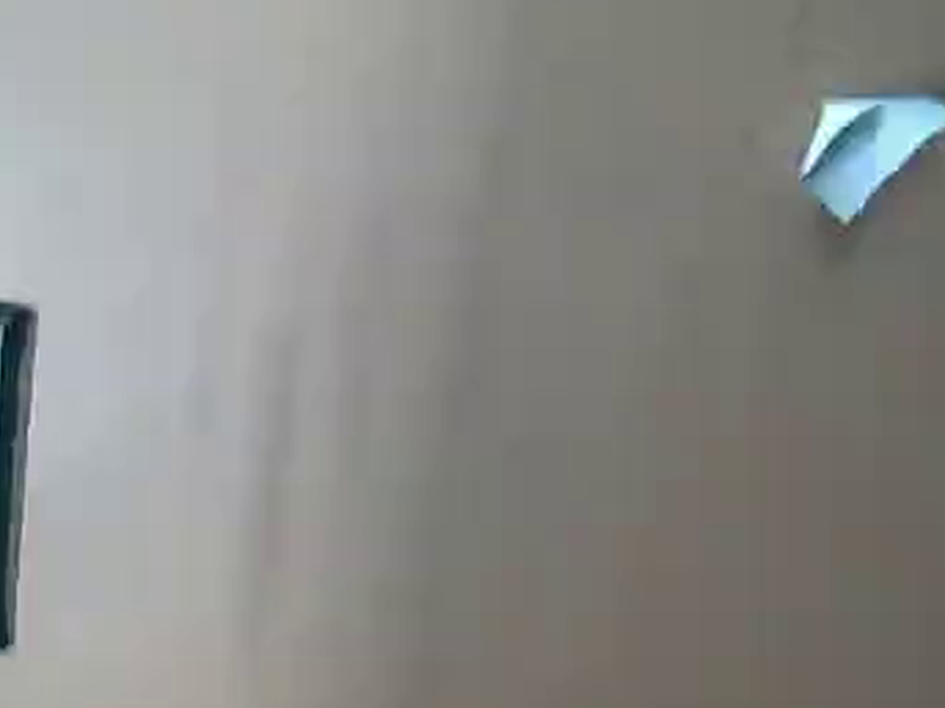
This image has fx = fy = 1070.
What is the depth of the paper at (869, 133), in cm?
52.9
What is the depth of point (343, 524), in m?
0.596
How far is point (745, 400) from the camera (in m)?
0.557
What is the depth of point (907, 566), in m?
0.577
